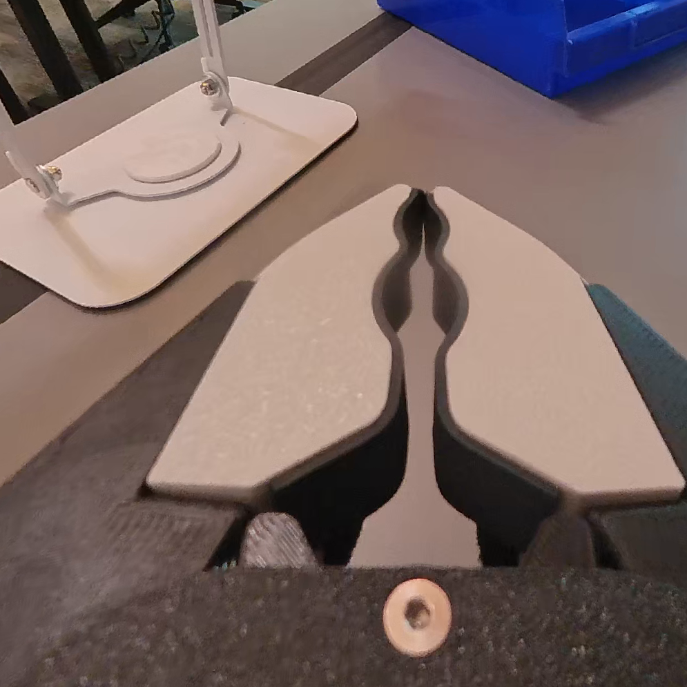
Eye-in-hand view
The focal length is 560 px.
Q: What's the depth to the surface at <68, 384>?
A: 0.282 metres
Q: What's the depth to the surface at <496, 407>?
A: 0.074 metres
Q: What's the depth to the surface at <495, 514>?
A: 0.074 metres
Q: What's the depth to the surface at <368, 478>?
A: 0.075 metres
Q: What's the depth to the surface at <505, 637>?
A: 0.052 metres
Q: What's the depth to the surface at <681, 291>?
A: 0.247 metres
